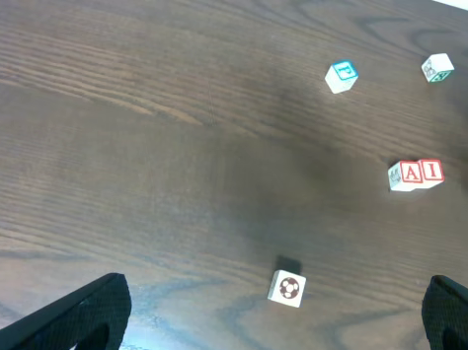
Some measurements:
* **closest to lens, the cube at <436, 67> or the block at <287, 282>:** The block
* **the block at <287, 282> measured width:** 3 centimeters
